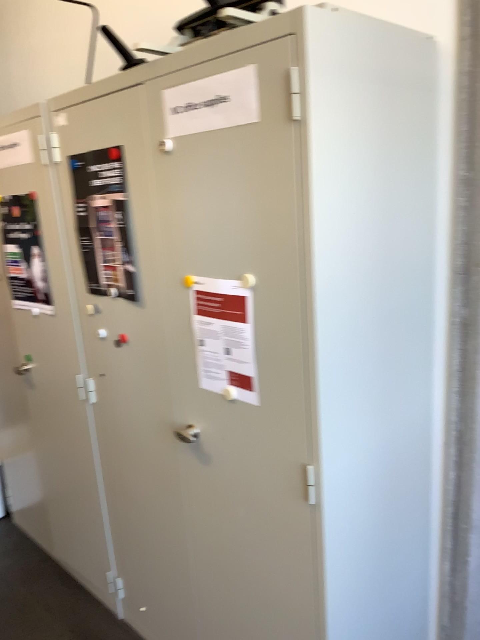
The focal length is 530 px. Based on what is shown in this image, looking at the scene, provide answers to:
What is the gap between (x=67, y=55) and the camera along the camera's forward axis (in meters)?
2.49

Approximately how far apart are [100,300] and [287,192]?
0.87 meters

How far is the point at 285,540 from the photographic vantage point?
1.30 meters

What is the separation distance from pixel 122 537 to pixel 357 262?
57.3 inches

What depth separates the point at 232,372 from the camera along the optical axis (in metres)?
1.23

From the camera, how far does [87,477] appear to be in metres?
2.08

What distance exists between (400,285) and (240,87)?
0.58 metres

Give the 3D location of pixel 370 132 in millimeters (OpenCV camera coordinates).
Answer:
(271, -373, 1102)

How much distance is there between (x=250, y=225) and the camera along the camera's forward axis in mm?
1135

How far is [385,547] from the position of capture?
1.38 meters

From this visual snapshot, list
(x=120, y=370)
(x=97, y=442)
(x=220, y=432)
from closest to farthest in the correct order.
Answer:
1. (x=220, y=432)
2. (x=120, y=370)
3. (x=97, y=442)

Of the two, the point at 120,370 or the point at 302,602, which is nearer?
the point at 302,602

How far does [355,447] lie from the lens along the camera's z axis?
47.5 inches

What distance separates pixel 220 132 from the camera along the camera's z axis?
1136 millimetres

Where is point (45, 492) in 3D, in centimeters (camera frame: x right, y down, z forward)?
(-89, 83, 246)

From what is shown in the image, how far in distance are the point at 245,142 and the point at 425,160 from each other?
471 millimetres

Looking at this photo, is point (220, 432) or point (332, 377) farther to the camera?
point (220, 432)

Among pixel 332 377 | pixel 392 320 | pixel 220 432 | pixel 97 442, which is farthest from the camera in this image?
pixel 97 442

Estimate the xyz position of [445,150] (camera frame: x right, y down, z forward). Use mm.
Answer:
(509, -403, 1319)

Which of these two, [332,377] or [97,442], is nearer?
[332,377]

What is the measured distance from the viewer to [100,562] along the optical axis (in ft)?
7.07

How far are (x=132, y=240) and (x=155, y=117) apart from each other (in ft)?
1.13

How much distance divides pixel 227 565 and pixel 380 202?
3.51 ft
